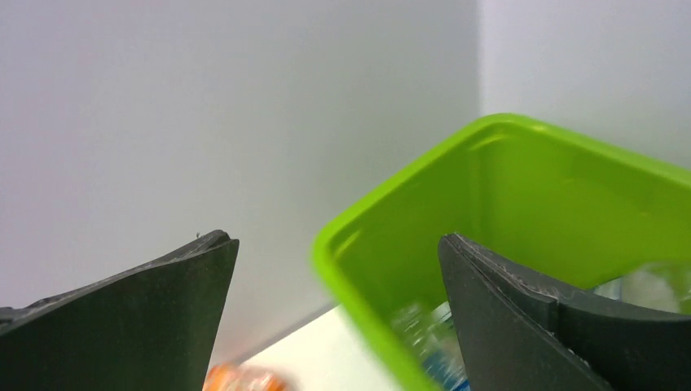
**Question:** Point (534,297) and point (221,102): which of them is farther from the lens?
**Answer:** point (221,102)

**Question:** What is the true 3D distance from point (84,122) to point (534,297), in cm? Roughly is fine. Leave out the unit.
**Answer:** 42

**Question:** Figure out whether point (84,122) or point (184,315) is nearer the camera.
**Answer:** point (184,315)

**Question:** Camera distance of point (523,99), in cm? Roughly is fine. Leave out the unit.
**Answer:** 49

